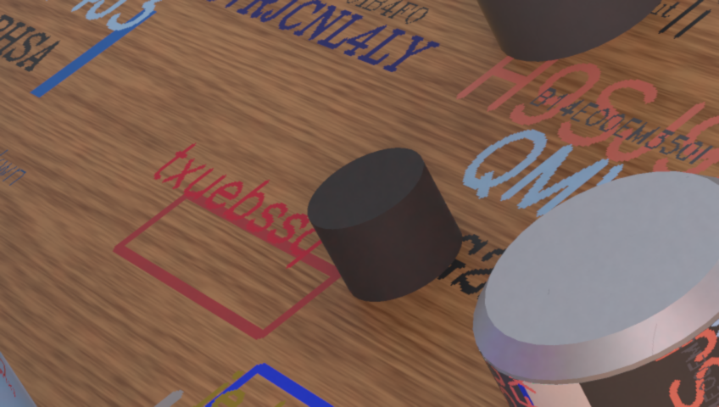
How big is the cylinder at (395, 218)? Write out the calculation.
True span: about 3.5 cm
Edge pixels: (330, 255), (440, 194)
Apparent span = sqrt((440 - 330)^2 + (255 - 194)^2) = 126 px
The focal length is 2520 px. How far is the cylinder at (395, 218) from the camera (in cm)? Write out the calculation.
Depth = focal length * true span / apparent span = 2520 * 3.5 / 126 = 70.0 cm
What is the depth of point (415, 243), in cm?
69.8
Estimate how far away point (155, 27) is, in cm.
92.9
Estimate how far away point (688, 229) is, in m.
0.419
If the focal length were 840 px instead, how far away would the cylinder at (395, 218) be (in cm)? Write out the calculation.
Depth = focal length * true span / apparent span = 840 * 3.5 / 126 = 23.3 cm
